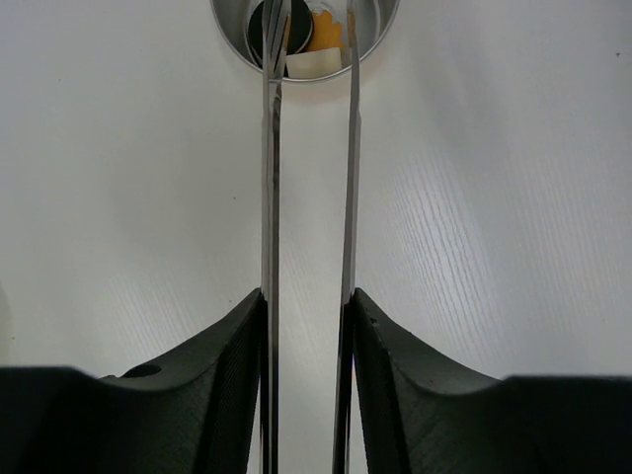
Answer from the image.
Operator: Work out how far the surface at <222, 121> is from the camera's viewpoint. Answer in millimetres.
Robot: 301 millimetres or so.
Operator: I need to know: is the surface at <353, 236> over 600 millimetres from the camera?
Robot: nope
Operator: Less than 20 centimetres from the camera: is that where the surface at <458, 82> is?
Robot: nope
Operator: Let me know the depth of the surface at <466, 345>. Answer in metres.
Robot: Its depth is about 0.305 metres.
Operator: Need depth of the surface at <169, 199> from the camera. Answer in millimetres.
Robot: 311 millimetres, roughly.
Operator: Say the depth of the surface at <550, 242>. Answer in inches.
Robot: I'd say 11.5 inches.
